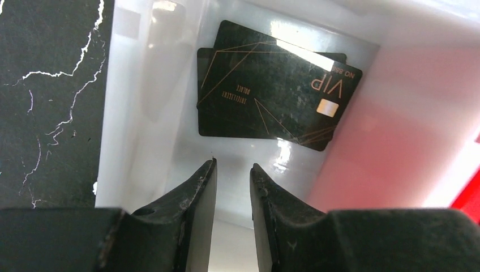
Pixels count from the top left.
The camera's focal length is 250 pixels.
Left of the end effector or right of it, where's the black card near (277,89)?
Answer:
Right
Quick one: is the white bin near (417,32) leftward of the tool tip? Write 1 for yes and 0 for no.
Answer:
0
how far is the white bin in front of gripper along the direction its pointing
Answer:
4.6 centimeters
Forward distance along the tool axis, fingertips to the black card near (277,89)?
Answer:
3.3 centimeters
